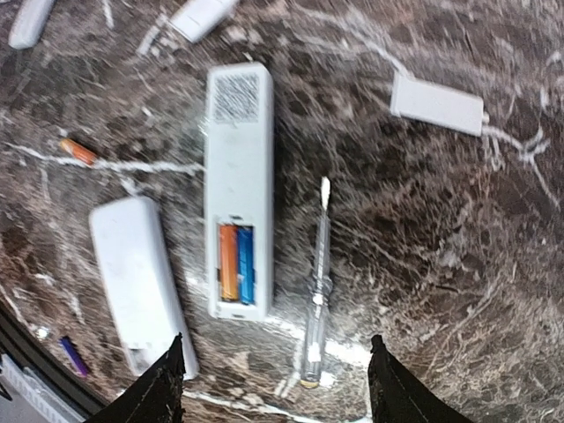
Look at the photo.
If the purple battery at pixel x=71, y=352 shifted slightly left in the frame, would the horizontal distance between the purple battery at pixel x=71, y=352 and the blue battery at pixel x=245, y=263 shrink?
(a) yes
(b) no
(b)
If y increases upward from the bottom of the image, is the y of the blue battery at pixel x=245, y=263 minus the y of the purple battery at pixel x=71, y=352 negative or positive?
(a) positive
(b) negative
(a)
If the arm slides the orange battery at pixel x=227, y=231 to the right in the image, does that move it away from or toward the purple battery at pixel x=71, y=352?
(a) toward
(b) away from
(b)
Viewed upside down, would the blue battery at pixel x=245, y=263 look lower in the photo than the purple battery at pixel x=71, y=352?
(a) yes
(b) no
(a)
